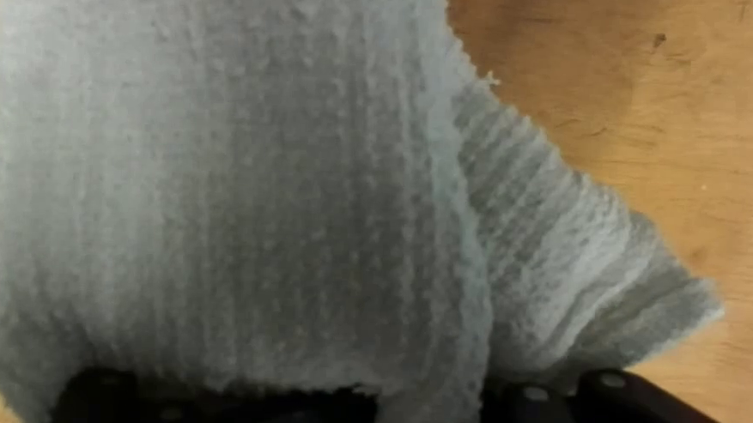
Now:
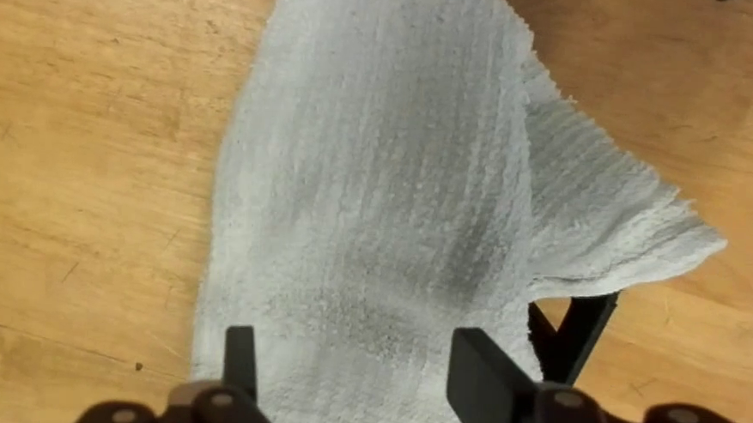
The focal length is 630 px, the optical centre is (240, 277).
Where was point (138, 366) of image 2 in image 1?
out of view
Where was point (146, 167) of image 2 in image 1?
out of view
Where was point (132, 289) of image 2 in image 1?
out of view
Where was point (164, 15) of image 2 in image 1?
out of view
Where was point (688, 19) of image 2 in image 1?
out of view
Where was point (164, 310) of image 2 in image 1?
out of view
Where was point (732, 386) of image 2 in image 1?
hidden
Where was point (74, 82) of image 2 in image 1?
out of view
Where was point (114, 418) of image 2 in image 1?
on the gripper
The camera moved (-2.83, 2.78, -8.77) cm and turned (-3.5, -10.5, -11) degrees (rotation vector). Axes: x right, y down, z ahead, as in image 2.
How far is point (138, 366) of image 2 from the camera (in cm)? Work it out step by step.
In image 1: out of view, so can't triangulate
Depth ≈ 41.5 cm
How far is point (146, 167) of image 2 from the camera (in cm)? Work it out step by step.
In image 1: out of view, so can't triangulate
Depth ≈ 36.1 cm
